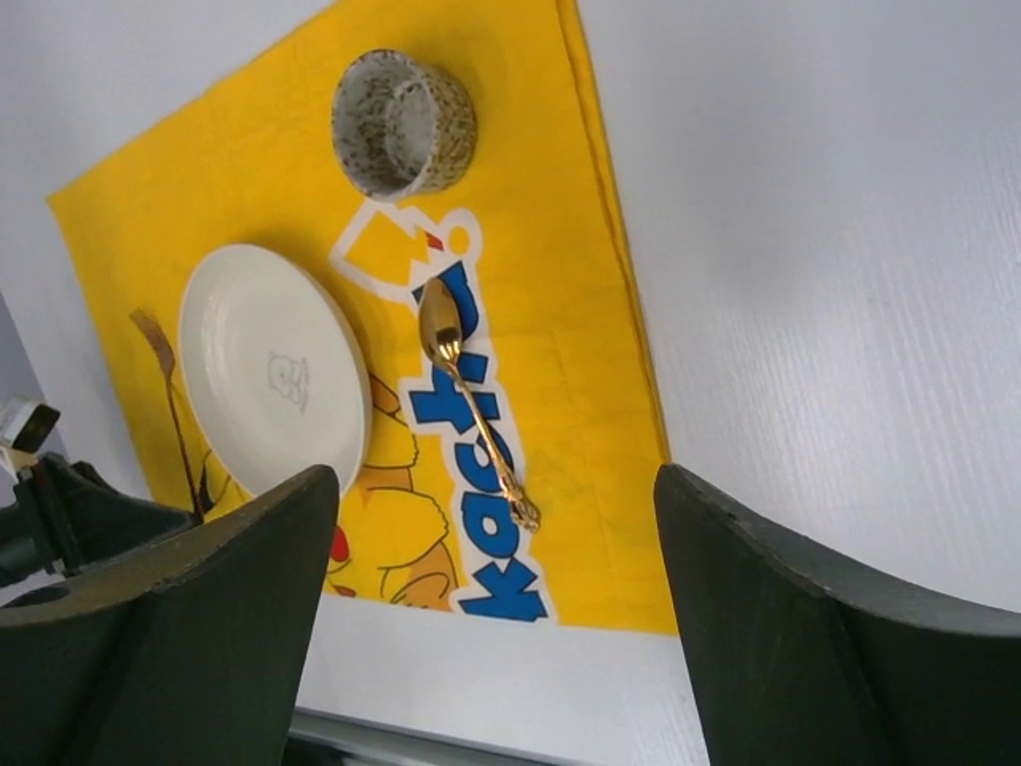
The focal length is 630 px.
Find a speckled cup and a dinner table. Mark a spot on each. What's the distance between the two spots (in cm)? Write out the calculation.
Speckled cup: pixel (402, 123), depth: about 34.5 cm
Dinner table: pixel (828, 240), depth: about 25.7 cm
Offset across the image: about 21.0 cm
Depth offset = 34.5 - 25.7 = 8.8 cm
Straight-line distance = sqrt(offset across the image^2 + depth offset^2) = sqrt(21.0^2 + 8.8^2) = 22.8 cm
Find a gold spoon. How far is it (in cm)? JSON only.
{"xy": [471, 409], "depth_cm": 38.1}
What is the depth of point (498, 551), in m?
0.401
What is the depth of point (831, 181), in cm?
25.1
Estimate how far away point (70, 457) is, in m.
0.723
